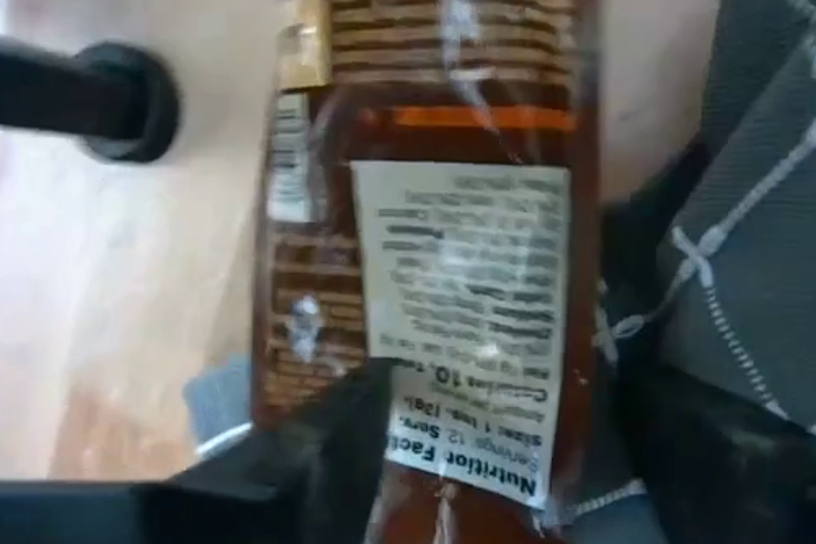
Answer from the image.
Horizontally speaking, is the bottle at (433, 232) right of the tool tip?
Nope.
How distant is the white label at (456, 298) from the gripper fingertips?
2.2 cm.
